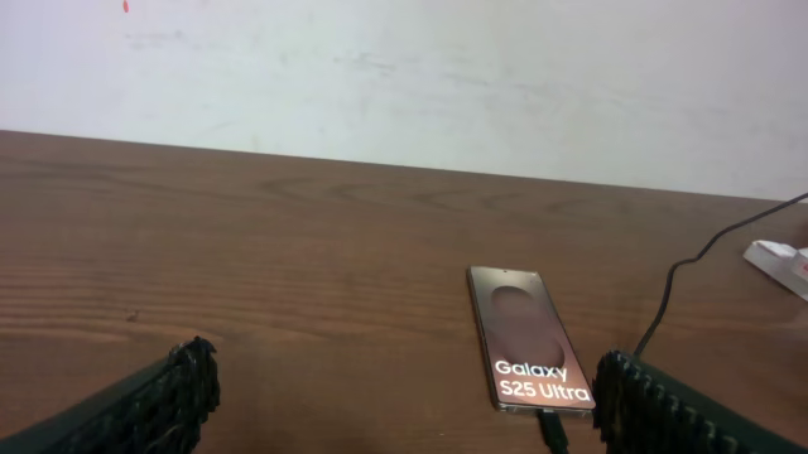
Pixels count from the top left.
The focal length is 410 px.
How far in front of the end effector tip, along its axis, is the phone at (537,380) in cm?
Roughly 15.2 cm.
Is the phone at (537,380) right of the gripper or left of it?
I'd say right.
up/down in my cam frame to face the phone at (537,380)
Needs to go down.
